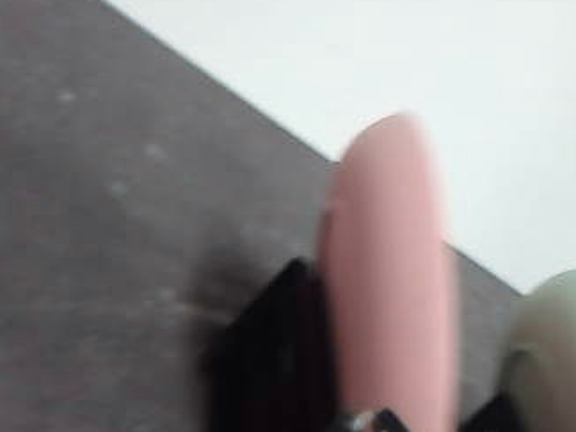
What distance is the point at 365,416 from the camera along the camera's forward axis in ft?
0.857

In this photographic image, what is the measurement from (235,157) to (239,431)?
12.72 inches

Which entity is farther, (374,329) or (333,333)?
(333,333)

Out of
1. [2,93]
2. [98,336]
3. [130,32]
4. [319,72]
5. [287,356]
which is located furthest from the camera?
[319,72]

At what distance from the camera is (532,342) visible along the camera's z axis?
405 mm

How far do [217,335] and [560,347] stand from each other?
0.188 m

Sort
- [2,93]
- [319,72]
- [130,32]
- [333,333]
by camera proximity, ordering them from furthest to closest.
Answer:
[319,72], [130,32], [2,93], [333,333]

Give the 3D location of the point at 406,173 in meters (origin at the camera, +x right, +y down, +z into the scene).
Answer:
(0.043, -0.016, 0.293)

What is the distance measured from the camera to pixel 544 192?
32.73 inches

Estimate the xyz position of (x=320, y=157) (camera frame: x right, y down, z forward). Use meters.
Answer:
(0.032, -0.057, 0.791)

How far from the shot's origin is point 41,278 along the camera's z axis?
395 mm

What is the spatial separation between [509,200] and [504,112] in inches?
4.07

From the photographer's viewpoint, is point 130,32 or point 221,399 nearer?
point 221,399

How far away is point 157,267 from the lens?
1.533 ft

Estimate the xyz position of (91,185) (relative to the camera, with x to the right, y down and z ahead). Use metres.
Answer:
(-0.113, -0.017, 0.485)

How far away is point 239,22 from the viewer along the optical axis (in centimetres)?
72.9

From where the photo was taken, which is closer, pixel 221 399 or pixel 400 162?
pixel 400 162

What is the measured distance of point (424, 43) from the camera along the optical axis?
0.741 meters

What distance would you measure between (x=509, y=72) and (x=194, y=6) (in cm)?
29.6

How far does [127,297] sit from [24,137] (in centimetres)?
12.0

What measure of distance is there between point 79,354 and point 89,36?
1.118ft

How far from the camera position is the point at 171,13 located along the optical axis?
72.5 cm

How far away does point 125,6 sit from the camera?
0.720 metres
